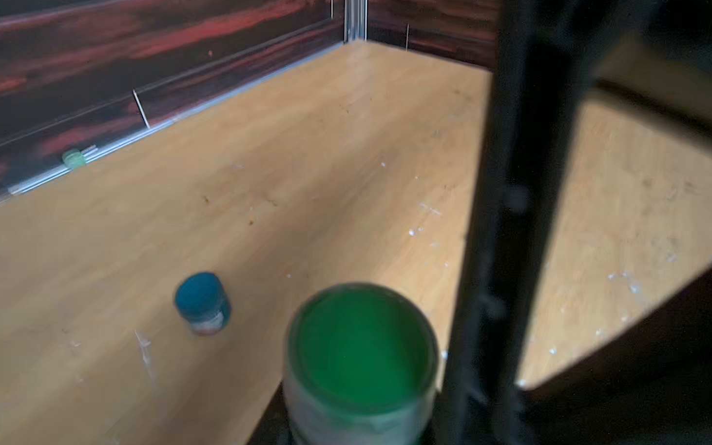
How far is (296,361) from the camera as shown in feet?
0.22

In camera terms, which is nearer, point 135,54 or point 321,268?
point 321,268

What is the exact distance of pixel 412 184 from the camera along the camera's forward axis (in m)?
0.38

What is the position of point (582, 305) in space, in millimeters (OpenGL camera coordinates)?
(186, -63, -277)

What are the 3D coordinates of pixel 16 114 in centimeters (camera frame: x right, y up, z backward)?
(-38.6, 11.5, -35.7)

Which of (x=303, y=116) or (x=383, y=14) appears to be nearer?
(x=303, y=116)

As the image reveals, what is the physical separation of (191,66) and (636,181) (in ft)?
2.04

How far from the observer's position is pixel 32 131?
0.38 metres

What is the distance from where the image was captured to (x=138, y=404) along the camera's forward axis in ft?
0.73

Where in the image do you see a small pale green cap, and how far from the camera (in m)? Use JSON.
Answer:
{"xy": [73, 159], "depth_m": 0.416}

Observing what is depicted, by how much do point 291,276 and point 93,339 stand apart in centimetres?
15.3

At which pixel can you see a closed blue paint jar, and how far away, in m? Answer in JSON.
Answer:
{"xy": [202, 303], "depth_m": 0.234}

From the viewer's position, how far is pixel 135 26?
0.41 metres

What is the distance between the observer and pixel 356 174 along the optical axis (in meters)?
0.39

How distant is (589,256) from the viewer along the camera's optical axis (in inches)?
12.28

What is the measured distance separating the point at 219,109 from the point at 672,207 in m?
0.59

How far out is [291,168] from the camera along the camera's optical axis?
15.55 inches

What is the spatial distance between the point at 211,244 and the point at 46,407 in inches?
5.84

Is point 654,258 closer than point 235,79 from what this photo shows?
Yes
